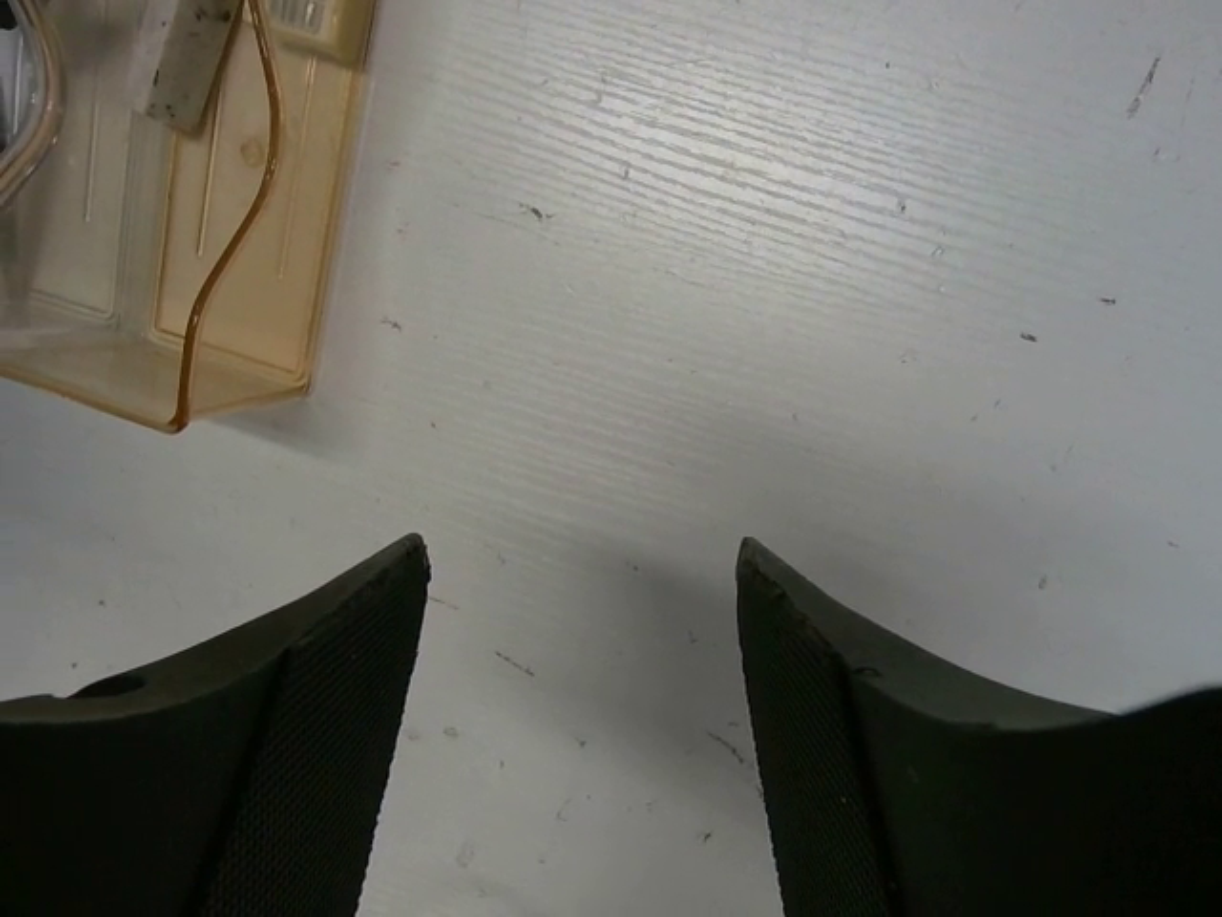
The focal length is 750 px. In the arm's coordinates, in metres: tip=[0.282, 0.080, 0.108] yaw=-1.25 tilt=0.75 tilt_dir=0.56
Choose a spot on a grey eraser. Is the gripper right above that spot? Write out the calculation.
Grey eraser: pixel (184, 33)
Spot straight below the gripper: (658, 473)
Gap right in the image ~ -0.149 m
Gap up in the image ~ 0.137 m
Image right, in the arm's axes = (cos(yaw), sin(yaw)) = (cos(-1.25), sin(-1.25)) = (0.315, -0.949)
Image up, in the arm's axes = (-sin(yaw), cos(yaw)) = (0.949, 0.315)
Move = gap right * image right + gap up * image up = -0.149 * (0.315, -0.949) + 0.137 * (0.949, 0.315) = (0.083, 0.185) m
Goal = tip + move = (0.282, 0.080) + (0.083, 0.185) = (0.365, 0.265) m
Distance to move = sqrt(0.083**2 + 0.185**2) = 0.203 m
Lined up (within 0.02 m)? 0.203 >= 0.02, so no
